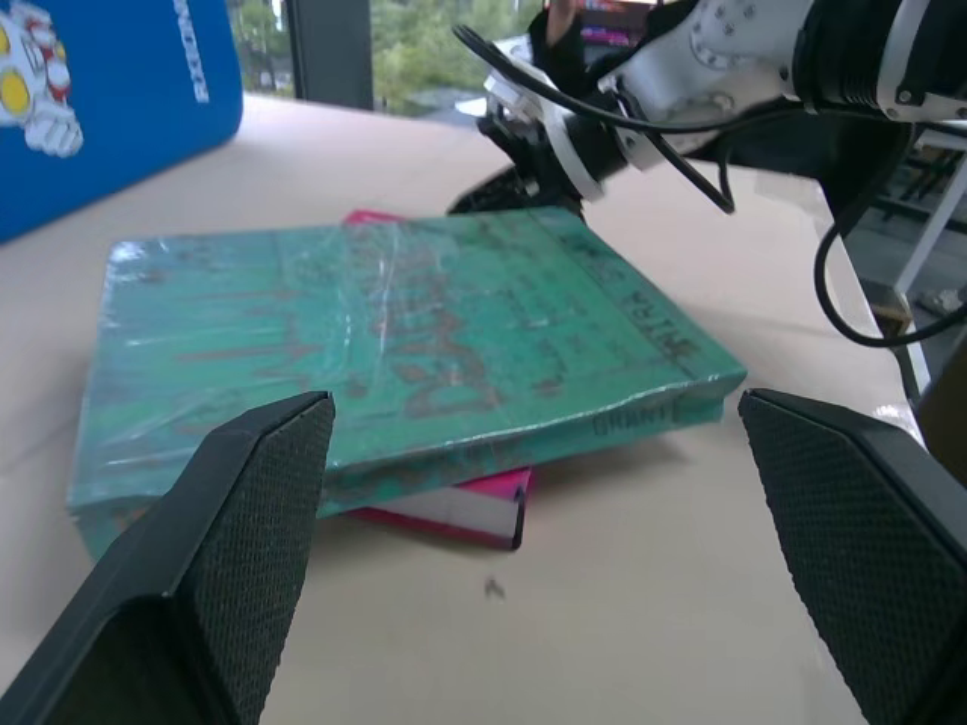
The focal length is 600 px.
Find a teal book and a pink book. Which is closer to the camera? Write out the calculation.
Teal book: pixel (481, 346), depth ≈ 23.3 cm
Pink book: pixel (481, 512), depth ≈ 20.4 cm
Compare the depths: 20.4 < 23.3
Closer: pink book
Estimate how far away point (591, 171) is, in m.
0.340
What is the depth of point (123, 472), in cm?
16.8
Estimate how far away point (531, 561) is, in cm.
21.3
